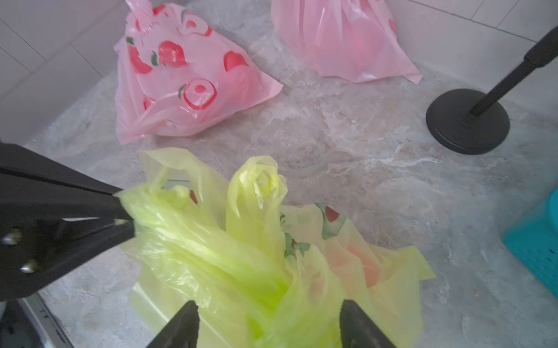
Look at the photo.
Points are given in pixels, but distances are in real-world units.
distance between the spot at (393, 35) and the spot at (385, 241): 29.4 cm.
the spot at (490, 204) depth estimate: 32.6 cm.
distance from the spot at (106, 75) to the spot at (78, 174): 53.4 cm.
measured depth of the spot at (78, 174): 12.5 cm.
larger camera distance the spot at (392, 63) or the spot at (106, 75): The spot at (106, 75).
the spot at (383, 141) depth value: 37.9 cm.
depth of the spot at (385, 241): 31.4 cm.
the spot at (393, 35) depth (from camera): 34.6 cm.
